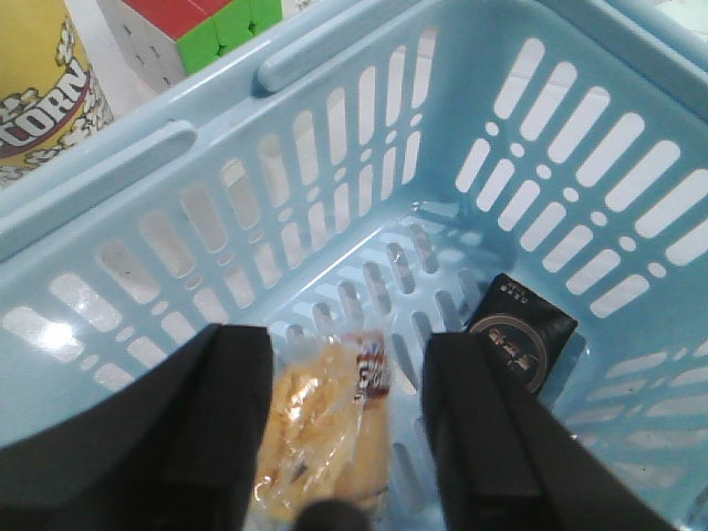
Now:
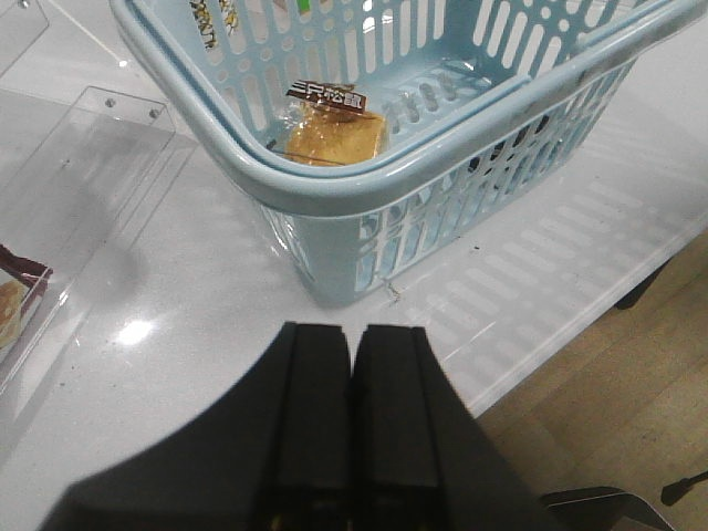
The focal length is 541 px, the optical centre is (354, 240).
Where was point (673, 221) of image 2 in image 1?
out of view
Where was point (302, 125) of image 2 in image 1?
hidden
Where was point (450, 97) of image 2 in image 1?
[430, 268]
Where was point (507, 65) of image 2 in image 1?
[505, 227]
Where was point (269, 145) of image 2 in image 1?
hidden
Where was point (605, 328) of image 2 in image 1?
hidden
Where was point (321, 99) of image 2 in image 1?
hidden
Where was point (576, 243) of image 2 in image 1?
hidden
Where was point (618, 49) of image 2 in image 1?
out of view
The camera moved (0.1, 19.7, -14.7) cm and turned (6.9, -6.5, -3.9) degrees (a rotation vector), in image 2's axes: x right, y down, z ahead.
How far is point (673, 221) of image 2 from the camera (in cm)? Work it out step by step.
Match in image 1: out of view, so can't triangulate
Estimated depth ≈ 43.2 cm
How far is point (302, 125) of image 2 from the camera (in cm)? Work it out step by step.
Match in image 1: hidden, so can't triangulate
Estimated depth ≈ 41.0 cm
